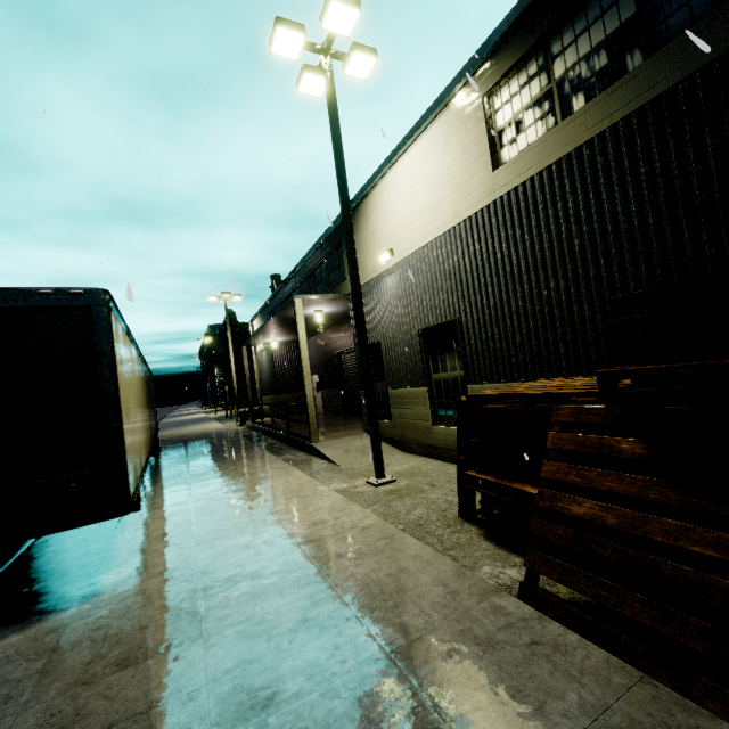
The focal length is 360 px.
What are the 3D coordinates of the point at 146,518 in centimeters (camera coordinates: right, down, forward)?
(-413, 292, 689)

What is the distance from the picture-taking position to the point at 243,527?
5.79m

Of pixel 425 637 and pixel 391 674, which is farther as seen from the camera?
pixel 425 637

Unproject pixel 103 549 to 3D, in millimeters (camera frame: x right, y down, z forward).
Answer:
(-4048, 2866, 5645)

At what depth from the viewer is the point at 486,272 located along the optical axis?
7285 mm

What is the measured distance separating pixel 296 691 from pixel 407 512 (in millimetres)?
3822

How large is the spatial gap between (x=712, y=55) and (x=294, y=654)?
24.3 feet

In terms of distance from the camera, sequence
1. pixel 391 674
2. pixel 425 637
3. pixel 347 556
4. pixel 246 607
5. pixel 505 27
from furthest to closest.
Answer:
pixel 505 27 → pixel 347 556 → pixel 246 607 → pixel 425 637 → pixel 391 674

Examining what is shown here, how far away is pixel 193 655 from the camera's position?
3051mm

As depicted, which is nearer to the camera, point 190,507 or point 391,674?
point 391,674

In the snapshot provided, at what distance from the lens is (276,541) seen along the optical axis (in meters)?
5.11

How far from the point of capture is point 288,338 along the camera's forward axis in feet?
73.6

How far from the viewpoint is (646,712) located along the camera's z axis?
2.10m

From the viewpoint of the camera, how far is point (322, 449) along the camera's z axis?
11.4 meters

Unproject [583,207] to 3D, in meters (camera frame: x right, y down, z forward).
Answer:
(3.30, -2.36, 5.49)

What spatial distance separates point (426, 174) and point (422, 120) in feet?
3.79

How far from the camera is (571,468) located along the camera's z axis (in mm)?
3504

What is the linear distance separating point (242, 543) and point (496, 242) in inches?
266

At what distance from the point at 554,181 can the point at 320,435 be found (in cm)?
1069

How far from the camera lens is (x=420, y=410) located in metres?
9.79

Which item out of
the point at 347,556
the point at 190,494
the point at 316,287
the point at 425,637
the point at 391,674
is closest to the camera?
the point at 391,674

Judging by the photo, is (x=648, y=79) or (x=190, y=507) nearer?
(x=648, y=79)

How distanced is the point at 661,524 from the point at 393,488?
5255mm
